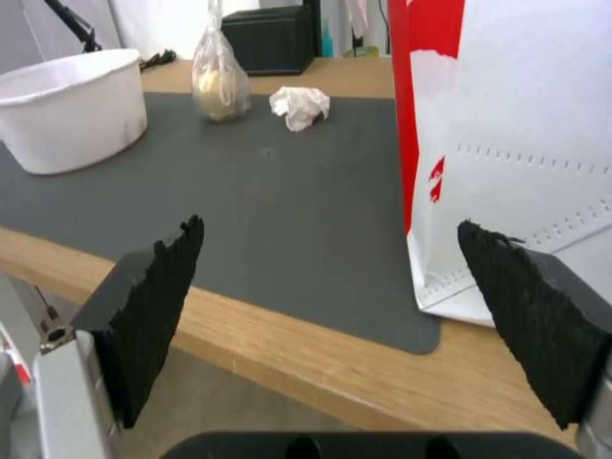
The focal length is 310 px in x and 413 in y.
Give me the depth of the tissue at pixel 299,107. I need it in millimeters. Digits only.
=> 467
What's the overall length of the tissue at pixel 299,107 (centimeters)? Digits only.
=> 9.2
